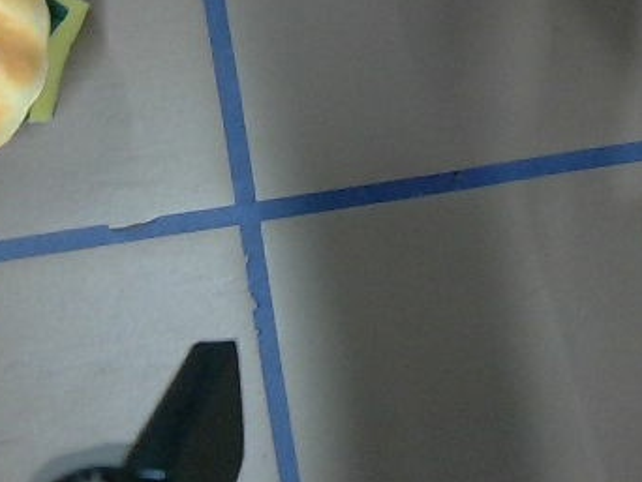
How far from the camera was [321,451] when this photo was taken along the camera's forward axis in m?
0.452

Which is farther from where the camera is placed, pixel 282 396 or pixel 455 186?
pixel 282 396

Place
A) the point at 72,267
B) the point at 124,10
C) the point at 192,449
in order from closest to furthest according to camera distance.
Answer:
1. the point at 192,449
2. the point at 124,10
3. the point at 72,267

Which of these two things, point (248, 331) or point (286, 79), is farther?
point (248, 331)

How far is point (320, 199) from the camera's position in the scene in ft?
1.378

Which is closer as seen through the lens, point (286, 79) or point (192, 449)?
point (192, 449)

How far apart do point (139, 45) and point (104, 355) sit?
0.485ft

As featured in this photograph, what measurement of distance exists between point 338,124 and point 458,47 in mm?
67

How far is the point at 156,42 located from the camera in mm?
404

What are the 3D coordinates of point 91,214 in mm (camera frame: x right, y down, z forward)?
(-105, -13, 425)

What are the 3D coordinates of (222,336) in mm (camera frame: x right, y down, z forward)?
(-46, 45, 438)

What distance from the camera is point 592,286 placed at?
427 mm

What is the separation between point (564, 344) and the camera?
0.435 meters

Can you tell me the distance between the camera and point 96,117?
414 mm

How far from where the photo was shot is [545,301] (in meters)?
0.429

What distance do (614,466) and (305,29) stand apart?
0.890 ft

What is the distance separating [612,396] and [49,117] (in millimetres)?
303

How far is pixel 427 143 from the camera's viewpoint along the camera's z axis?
1.350 feet

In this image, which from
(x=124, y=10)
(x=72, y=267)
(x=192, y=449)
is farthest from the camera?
(x=72, y=267)

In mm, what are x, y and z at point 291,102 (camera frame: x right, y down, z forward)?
(-13, -64, 409)

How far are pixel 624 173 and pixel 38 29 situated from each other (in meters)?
0.268

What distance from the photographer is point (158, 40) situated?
40.4cm

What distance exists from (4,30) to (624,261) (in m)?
0.295
